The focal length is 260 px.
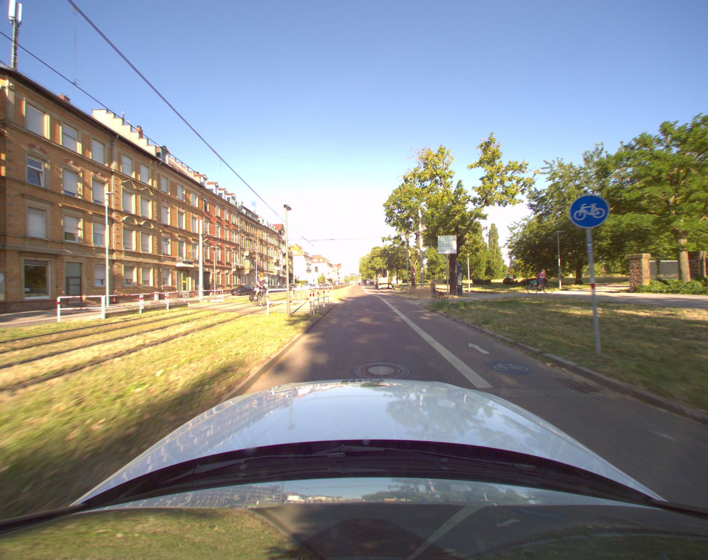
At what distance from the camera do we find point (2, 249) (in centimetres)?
1721

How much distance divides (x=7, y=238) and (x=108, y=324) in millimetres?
15728

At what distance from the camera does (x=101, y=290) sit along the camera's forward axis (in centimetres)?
2369

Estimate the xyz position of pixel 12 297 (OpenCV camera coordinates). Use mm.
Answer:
(-23107, 1248, 17646)

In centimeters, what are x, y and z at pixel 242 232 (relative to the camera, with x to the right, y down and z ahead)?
(-2303, -899, 5224)

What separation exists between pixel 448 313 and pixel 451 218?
10757 mm

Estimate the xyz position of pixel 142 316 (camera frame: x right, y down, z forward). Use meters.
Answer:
(-10.41, 1.81, 12.77)

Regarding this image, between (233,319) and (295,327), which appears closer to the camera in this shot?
(295,327)

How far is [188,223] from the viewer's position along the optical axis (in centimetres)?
3603

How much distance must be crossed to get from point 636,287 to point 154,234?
139 ft

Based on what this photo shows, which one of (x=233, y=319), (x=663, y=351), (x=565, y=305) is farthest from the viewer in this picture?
(x=565, y=305)

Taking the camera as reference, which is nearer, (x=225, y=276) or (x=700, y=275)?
(x=700, y=275)

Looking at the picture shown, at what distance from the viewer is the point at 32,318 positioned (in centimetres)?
1578

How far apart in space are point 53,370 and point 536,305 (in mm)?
15201

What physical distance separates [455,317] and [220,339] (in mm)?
8124

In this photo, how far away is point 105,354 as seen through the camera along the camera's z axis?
5355 mm

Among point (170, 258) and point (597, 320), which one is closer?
point (597, 320)

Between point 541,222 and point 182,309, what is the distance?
33570 millimetres

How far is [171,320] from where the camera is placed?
11.0 meters

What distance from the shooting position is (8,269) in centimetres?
1753

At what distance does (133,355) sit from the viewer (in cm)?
516

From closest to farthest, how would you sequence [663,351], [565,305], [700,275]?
[663,351]
[565,305]
[700,275]

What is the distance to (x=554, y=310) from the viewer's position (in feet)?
32.7
